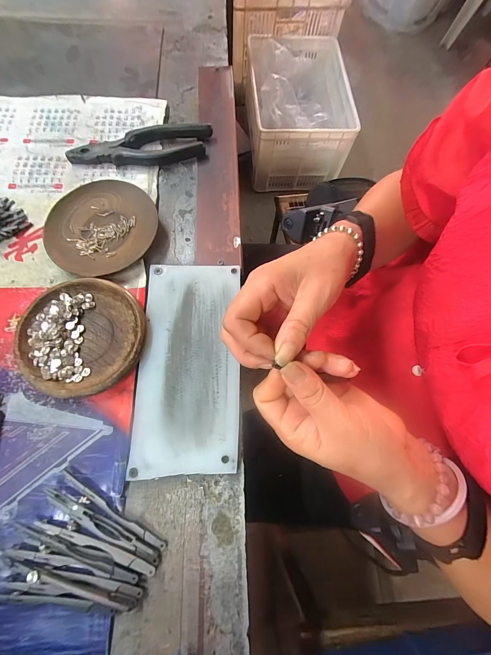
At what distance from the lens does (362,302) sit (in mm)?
392

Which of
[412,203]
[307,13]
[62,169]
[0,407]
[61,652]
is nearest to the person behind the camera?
[61,652]

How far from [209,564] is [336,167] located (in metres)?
1.216

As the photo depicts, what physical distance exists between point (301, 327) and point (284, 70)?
1.255m

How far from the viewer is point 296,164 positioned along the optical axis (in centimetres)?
104.4

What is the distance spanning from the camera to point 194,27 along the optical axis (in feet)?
1.410

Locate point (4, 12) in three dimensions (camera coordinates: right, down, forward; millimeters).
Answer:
(-373, -487, 432)

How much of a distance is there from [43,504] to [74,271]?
20.8 centimetres

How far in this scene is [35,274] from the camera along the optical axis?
29.2 cm

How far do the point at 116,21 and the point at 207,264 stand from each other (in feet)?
1.511

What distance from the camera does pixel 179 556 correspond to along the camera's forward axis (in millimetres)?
222

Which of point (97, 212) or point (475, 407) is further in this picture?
point (97, 212)

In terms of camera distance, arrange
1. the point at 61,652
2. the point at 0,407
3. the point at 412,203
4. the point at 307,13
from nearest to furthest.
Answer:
the point at 61,652
the point at 0,407
the point at 412,203
the point at 307,13

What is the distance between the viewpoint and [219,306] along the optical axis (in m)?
0.280

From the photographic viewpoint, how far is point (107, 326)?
10.69 inches

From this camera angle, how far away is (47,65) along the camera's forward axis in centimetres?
39.7

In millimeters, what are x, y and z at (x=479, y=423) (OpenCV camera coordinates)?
(176, 72, 210)

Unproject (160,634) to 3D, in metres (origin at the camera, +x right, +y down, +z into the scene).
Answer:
(-0.064, 0.229, 0.208)

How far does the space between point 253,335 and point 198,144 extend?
27.4cm

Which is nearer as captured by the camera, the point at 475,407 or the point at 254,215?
the point at 475,407

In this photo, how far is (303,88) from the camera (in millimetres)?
1109

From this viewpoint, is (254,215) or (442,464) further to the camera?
(254,215)

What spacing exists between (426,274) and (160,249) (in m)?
0.264
